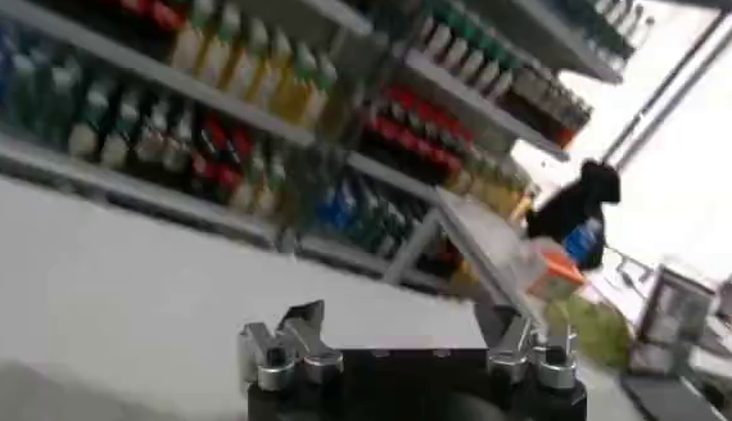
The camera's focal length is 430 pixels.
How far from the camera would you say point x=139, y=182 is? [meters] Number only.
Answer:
1.195
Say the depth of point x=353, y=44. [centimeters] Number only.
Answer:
150.3
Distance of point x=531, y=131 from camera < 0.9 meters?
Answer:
no
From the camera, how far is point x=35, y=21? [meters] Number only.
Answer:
0.952
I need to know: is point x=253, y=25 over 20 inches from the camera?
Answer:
yes
